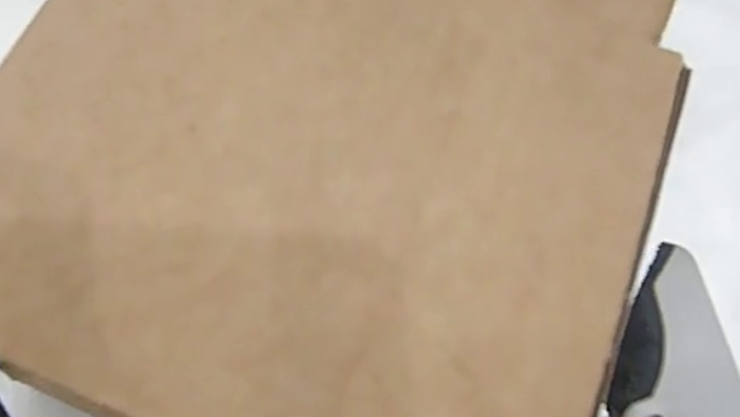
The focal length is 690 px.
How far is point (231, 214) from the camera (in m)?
0.084
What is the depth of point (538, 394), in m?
0.086
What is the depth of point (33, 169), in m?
0.083
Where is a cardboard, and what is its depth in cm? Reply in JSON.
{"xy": [301, 194], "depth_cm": 8.7}
